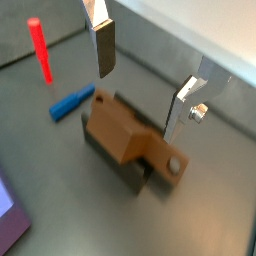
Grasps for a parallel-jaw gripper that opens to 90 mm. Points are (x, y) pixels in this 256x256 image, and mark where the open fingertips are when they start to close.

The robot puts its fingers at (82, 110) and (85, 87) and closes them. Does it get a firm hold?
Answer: Yes

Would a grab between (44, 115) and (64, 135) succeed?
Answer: No

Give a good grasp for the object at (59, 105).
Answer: [[74, 90], [88, 109]]

